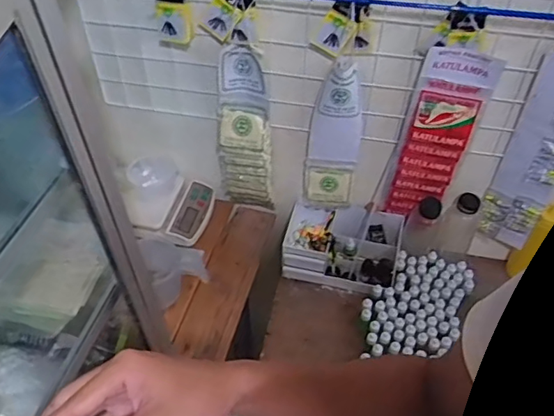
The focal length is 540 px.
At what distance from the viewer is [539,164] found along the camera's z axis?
0.875 m

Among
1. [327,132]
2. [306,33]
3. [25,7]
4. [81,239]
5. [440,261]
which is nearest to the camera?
[25,7]

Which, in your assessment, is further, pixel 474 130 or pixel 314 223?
pixel 314 223

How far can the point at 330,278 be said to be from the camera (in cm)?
108.0

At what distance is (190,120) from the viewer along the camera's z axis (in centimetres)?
102.2

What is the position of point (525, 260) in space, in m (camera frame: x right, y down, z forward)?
(0.482, 0.102, 1.042)

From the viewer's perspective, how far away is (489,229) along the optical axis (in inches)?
41.11

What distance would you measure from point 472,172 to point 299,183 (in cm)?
32.6

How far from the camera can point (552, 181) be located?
34.85 inches

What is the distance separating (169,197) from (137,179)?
82mm

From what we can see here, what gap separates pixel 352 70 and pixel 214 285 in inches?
17.77

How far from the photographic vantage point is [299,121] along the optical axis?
96.9 centimetres

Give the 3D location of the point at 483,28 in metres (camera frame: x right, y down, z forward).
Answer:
(0.290, -0.251, 0.754)

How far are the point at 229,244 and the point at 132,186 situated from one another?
8.58 inches

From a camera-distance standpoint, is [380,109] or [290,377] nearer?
[290,377]

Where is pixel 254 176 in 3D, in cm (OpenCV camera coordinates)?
(-4.4, -6.0, 103.6)

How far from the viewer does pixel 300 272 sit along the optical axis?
1083mm

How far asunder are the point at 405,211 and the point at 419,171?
117 mm

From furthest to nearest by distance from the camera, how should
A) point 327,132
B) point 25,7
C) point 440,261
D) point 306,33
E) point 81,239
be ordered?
point 440,261, point 327,132, point 306,33, point 81,239, point 25,7

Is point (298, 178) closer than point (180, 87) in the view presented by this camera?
No

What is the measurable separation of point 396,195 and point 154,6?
1.795 feet

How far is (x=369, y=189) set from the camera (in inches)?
41.14

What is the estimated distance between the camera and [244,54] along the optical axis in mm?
887
